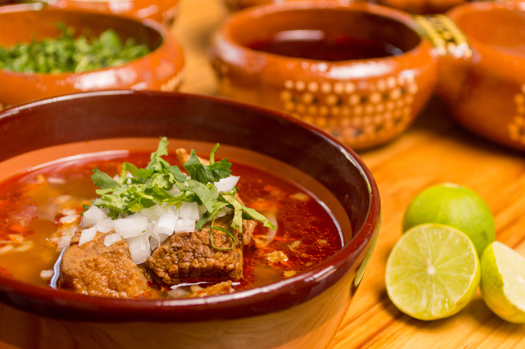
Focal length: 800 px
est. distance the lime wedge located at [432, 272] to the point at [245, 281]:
9.7cm
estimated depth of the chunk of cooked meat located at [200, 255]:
32.9cm
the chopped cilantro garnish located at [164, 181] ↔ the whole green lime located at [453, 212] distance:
15.2cm
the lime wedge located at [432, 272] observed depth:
37.3cm
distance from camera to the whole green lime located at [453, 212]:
40.5cm
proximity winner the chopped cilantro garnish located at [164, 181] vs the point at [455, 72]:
the chopped cilantro garnish located at [164, 181]
